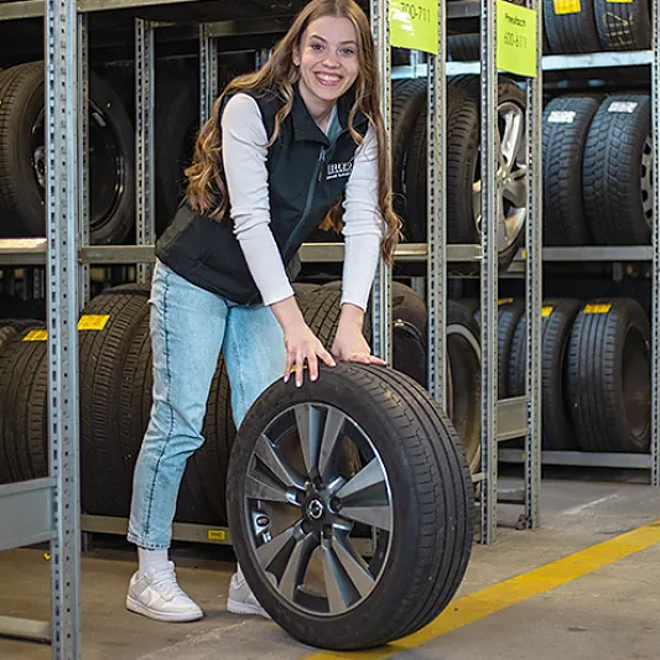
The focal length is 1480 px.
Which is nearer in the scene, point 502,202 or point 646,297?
point 502,202

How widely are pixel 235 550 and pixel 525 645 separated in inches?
35.0

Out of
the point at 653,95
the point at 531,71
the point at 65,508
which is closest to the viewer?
the point at 65,508

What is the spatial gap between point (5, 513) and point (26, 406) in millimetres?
2167

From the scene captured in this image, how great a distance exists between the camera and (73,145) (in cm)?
369

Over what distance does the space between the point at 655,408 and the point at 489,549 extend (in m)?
2.11

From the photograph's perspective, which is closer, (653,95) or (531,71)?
(531,71)

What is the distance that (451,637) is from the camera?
432 cm

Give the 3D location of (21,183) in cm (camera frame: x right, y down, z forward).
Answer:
(-124, -59, 595)

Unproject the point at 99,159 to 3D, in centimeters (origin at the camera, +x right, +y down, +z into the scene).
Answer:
(-105, -78, 676)

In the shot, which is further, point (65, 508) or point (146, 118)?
point (146, 118)

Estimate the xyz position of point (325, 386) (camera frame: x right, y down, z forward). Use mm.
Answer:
(-14, 160, 4149)

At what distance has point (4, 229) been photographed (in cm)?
603

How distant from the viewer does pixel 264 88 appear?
166 inches

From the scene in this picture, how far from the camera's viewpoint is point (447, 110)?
5.98 meters

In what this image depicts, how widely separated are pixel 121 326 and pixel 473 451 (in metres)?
1.80

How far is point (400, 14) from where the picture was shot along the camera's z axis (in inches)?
203

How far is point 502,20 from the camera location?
592 centimetres

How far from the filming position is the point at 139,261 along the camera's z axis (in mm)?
5631

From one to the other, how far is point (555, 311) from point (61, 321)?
14.4 feet

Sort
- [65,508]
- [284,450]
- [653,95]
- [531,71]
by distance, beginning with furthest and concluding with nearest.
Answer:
[653,95]
[531,71]
[284,450]
[65,508]

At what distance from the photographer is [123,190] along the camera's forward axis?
6734 millimetres

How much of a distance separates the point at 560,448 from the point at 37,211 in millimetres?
3138
